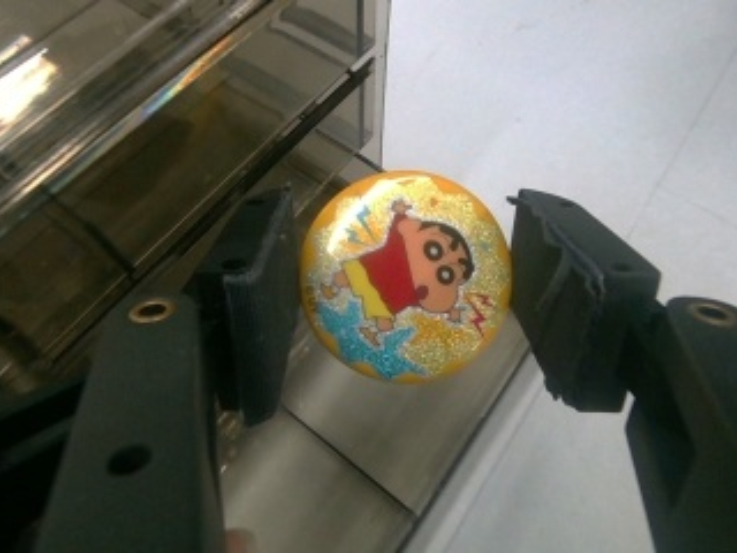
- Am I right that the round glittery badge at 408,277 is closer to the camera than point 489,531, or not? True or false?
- true
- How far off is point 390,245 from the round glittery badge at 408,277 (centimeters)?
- 0.7 centimeters
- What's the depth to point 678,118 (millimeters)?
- 208 millimeters
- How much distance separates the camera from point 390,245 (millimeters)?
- 97 millimeters
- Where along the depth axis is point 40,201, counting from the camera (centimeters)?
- 7.1 centimeters
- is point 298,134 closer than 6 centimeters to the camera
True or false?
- false
